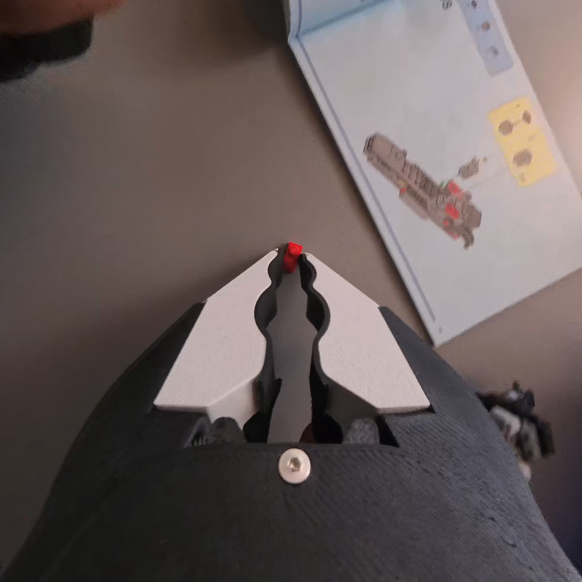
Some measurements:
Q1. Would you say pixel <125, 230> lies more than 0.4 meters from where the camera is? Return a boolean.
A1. False

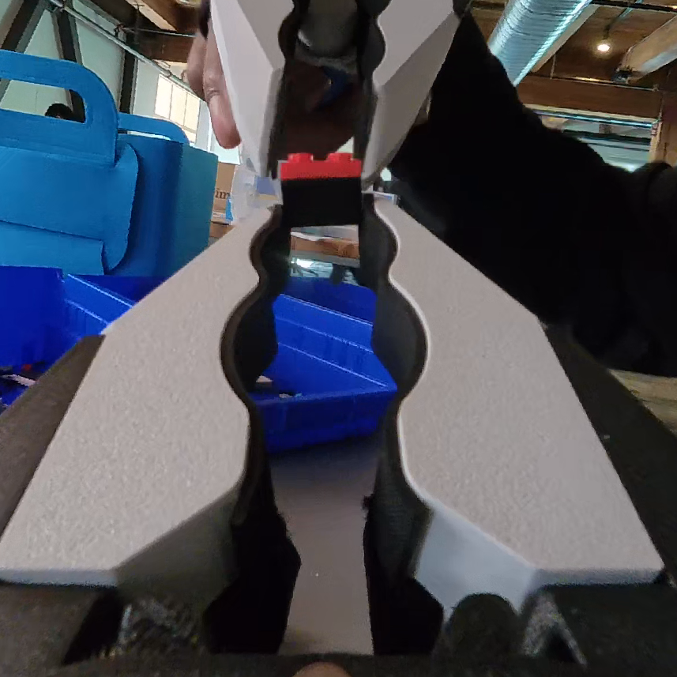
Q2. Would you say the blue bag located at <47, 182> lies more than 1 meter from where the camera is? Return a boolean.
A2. False

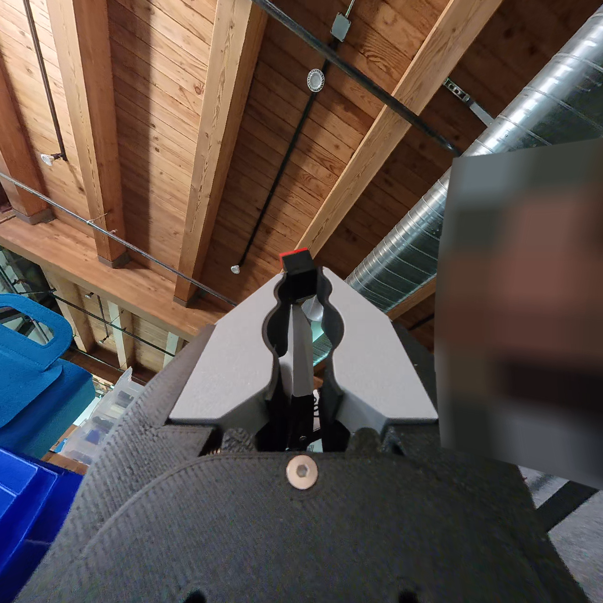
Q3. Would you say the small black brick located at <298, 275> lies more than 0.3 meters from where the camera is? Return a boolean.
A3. False

